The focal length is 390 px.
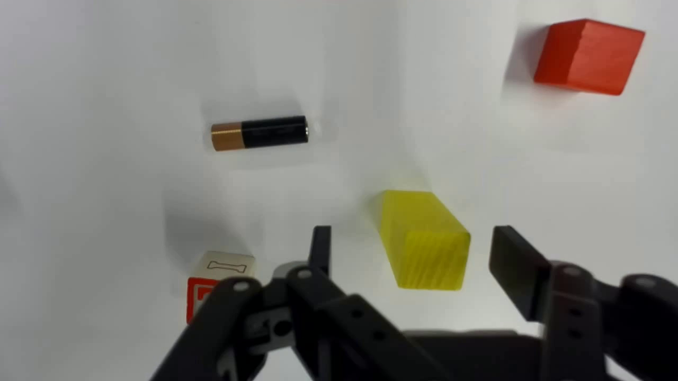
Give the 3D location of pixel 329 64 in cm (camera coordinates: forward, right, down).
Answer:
(18.9, -0.6, -6.3)

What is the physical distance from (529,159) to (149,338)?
0.25 m

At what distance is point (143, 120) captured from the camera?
0.634ft

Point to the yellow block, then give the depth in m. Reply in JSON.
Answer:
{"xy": [431, 254], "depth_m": 0.158}

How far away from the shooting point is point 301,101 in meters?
0.20

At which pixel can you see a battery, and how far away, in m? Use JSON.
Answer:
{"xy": [259, 133], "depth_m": 0.187}

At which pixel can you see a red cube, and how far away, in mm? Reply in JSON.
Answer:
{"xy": [598, 58], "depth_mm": 170}

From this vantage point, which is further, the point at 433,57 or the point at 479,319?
the point at 479,319

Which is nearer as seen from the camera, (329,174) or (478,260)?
(329,174)

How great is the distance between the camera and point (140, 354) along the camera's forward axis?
241 mm

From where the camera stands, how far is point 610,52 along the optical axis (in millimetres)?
169

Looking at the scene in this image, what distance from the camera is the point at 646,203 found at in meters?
0.23

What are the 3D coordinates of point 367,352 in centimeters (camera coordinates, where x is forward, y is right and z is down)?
(8.1, 0.5, 3.3)

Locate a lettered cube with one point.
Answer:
[218,272]

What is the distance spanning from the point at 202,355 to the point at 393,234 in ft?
0.36

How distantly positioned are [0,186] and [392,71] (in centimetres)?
20.9

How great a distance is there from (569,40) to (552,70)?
1.5 cm

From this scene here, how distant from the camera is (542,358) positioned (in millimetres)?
79

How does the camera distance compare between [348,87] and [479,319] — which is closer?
[348,87]

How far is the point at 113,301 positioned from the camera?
0.745ft

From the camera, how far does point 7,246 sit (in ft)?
0.70
